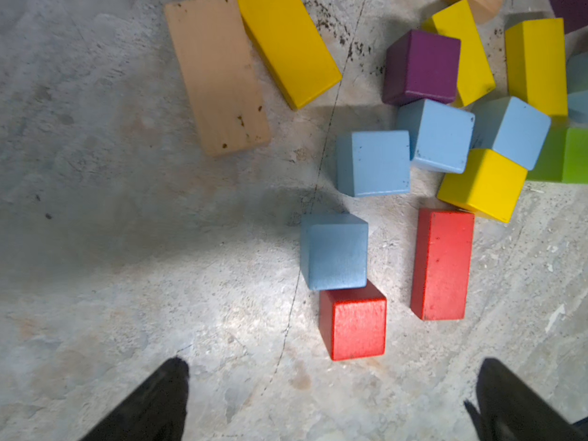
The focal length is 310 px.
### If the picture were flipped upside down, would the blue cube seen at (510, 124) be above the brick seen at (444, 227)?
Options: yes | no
no

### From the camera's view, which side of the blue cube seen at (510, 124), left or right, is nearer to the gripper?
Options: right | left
left

